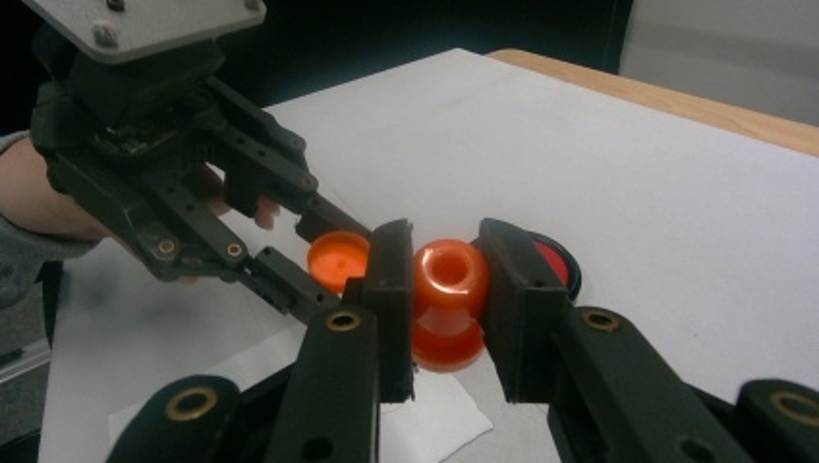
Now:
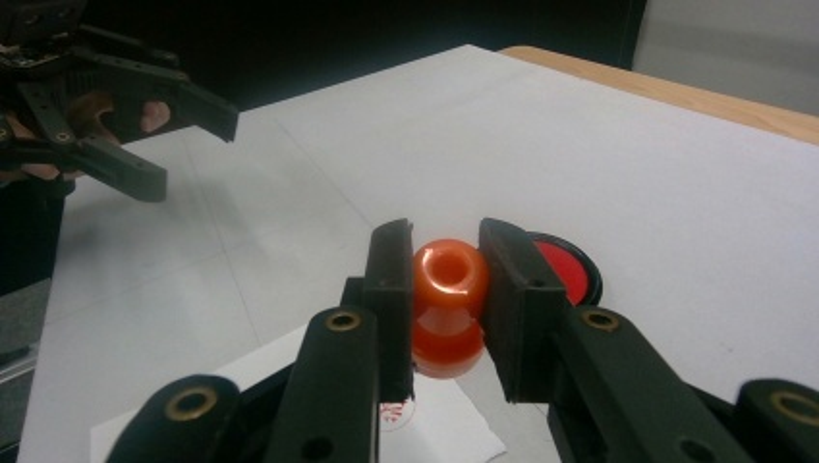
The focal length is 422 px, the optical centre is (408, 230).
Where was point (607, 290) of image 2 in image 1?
[586, 284]
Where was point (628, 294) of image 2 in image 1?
[604, 287]
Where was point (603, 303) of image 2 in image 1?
[582, 298]
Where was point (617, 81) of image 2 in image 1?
[601, 85]
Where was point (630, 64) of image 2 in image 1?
[617, 66]
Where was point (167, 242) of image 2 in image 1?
hidden
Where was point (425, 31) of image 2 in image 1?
[417, 34]
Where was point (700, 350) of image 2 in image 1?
[669, 336]
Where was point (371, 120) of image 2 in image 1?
[365, 123]
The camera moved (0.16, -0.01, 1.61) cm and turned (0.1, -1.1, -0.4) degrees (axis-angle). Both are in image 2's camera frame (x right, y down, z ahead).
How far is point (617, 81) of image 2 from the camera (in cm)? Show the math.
In image 1: (601, 85)
Lens distortion: small
With the camera's turn undone = (601, 85) rotated by (-0.1, 1.1, 0.4) degrees = (612, 86)
Disparity in x = 612 − 617 = -5 px, too small to triangulate
Depth ≈ 47.1 cm
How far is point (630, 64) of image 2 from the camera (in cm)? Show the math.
In image 1: (617, 66)
Lens distortion: small
With the camera's turn undone = (617, 66) rotated by (-0.1, 1.1, 0.4) degrees = (628, 67)
Disparity in y = 67 − 64 = 3 px, too small to triangulate
Depth ≈ 156.6 cm
